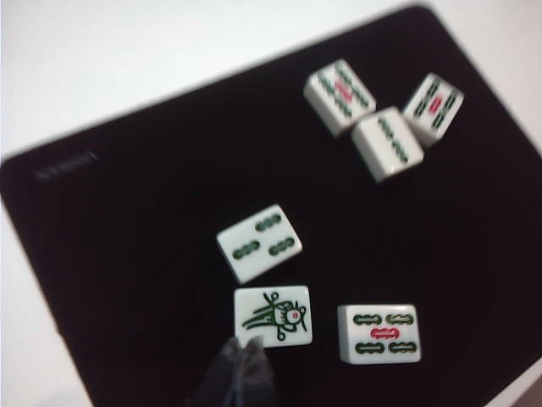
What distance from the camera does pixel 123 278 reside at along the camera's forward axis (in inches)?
9.06

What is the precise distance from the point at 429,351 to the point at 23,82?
12.67 inches

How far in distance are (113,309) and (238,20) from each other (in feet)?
0.755

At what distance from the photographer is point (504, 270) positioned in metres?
0.274

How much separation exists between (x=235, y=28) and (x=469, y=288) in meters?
0.259

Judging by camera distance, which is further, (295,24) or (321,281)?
(295,24)

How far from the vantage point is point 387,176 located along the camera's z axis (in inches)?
10.24

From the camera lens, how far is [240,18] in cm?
30.6

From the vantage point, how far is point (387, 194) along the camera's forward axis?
276 millimetres

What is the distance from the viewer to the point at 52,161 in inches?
9.61

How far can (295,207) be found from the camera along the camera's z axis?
0.859 feet

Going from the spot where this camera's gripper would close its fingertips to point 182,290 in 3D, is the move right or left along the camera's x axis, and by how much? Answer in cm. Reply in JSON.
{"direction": "left", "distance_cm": 4.9}

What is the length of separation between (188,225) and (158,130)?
0.232 feet

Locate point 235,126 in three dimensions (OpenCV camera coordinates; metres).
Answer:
(-0.031, -0.055, 0.273)

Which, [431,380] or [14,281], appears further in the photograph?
[431,380]

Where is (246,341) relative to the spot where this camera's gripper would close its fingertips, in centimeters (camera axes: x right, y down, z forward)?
(-0.8, 3.7, 11.6)

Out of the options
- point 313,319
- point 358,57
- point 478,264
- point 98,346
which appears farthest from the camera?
point 358,57

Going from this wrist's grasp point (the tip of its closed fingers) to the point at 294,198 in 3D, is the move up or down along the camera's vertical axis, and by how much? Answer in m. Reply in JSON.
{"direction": "up", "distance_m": 0.042}

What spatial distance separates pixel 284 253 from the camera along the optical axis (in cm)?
22.8

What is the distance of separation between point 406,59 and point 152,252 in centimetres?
24.9

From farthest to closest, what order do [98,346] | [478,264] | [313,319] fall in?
[478,264] → [313,319] → [98,346]

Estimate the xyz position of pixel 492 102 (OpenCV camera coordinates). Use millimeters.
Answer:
(176, -84, 318)

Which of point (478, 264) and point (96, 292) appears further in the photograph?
point (478, 264)

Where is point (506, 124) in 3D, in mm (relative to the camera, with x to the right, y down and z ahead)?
(185, -65, 314)

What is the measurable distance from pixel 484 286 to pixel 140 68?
287mm

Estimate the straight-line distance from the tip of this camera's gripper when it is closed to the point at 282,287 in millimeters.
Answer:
129

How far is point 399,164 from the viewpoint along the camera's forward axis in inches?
10.27
